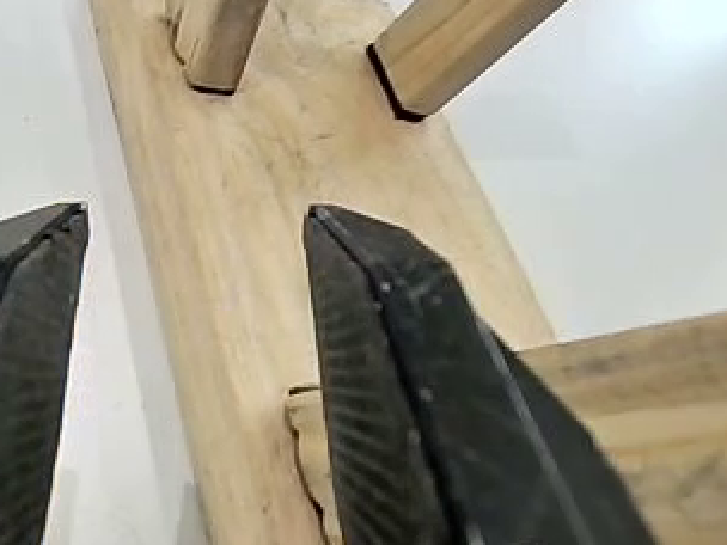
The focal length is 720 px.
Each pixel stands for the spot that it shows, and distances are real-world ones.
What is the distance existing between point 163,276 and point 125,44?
0.255 ft

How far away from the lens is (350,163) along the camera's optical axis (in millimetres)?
246

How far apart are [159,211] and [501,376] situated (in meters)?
0.15

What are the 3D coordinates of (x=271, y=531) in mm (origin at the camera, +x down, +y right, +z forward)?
(54, -20, 159)

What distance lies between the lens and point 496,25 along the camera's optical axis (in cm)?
25.6

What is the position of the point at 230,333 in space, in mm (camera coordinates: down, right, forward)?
(15, -32, 176)

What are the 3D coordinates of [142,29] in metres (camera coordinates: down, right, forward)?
(-0.076, -0.068, 0.211)

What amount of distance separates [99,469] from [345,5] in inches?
8.15

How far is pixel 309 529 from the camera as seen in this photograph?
165mm

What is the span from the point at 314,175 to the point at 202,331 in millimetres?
72

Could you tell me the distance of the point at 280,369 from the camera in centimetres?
18.0

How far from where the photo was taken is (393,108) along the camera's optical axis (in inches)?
11.06

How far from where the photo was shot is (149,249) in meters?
0.20

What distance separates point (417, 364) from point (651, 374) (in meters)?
0.04

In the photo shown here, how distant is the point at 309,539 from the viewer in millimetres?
164

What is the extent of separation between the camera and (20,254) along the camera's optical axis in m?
0.07

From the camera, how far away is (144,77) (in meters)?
0.20

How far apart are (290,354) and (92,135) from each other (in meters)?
0.10
